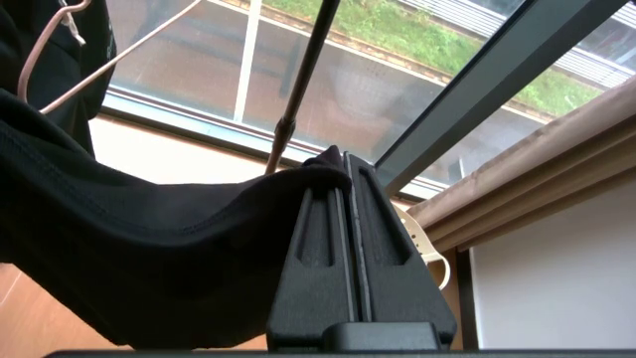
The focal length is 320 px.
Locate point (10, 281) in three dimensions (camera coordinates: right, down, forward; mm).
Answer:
(-979, 323, 1001)

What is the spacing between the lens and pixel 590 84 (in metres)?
0.933

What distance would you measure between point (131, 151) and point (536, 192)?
1488mm

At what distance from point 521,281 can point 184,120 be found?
1502 millimetres

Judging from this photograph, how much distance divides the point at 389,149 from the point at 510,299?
2.479 feet

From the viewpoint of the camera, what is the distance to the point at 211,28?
105.6cm

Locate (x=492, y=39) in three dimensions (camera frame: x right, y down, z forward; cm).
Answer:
(48.4, -39.3, 89.7)

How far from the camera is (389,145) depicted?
1464 millimetres

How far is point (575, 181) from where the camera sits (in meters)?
0.885

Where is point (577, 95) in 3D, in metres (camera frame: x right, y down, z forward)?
(0.792, -0.257, 0.981)

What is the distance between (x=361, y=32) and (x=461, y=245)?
1.067 m

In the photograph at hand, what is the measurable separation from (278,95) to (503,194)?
879 millimetres

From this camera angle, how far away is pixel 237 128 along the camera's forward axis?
58.04 inches

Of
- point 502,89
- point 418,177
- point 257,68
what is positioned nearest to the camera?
point 502,89

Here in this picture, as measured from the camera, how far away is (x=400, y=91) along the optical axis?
3.851 feet

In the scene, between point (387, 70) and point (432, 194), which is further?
point (432, 194)

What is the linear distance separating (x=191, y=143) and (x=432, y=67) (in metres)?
1.032

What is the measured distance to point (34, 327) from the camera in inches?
38.04

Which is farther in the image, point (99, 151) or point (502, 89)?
point (99, 151)

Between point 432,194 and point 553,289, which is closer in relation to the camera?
point 553,289

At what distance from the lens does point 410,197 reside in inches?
62.72

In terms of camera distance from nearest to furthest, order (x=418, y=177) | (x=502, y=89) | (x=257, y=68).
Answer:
(x=502, y=89) → (x=257, y=68) → (x=418, y=177)

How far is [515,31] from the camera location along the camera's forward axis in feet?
2.629
